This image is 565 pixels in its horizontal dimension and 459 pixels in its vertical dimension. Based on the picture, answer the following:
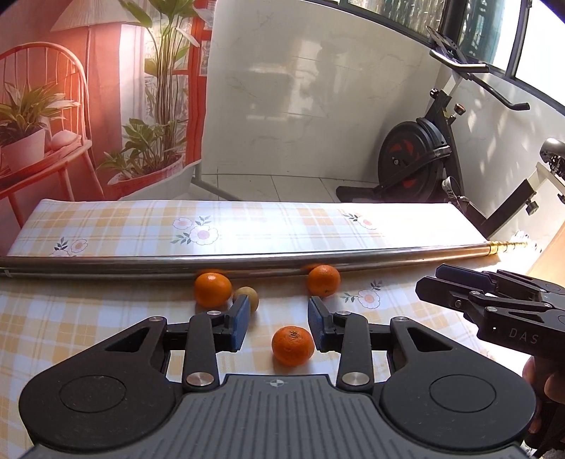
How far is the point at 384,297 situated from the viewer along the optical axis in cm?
30.9

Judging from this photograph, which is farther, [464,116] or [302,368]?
[464,116]

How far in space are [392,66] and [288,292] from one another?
4.668 ft

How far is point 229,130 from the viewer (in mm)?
1215

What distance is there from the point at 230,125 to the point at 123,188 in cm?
63.2

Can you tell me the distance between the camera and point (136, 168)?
81.1 centimetres

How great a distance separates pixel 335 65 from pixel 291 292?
1.245 metres

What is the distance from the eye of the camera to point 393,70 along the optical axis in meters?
1.120

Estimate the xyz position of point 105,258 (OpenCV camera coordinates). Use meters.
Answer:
(-0.188, 0.022, 0.245)

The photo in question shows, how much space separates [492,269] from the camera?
1.279ft

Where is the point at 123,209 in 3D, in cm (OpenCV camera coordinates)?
(-23.7, -4.5, 35.5)

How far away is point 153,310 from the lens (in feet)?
0.801

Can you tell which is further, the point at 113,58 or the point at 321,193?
the point at 321,193

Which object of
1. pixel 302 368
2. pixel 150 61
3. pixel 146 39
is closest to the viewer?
pixel 302 368

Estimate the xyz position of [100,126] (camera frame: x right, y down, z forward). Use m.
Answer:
(-0.529, -0.336, 0.604)

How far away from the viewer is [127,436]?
0.036 m

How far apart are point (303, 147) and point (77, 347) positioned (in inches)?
54.36

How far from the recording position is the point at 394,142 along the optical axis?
4.060 feet

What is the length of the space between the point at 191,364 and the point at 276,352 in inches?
6.77

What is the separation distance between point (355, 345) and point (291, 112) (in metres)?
1.331

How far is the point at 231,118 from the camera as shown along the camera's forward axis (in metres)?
1.173

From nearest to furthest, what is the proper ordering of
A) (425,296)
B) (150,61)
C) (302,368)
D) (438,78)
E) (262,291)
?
(425,296) < (302,368) < (262,291) < (150,61) < (438,78)

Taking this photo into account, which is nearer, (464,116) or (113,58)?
(113,58)
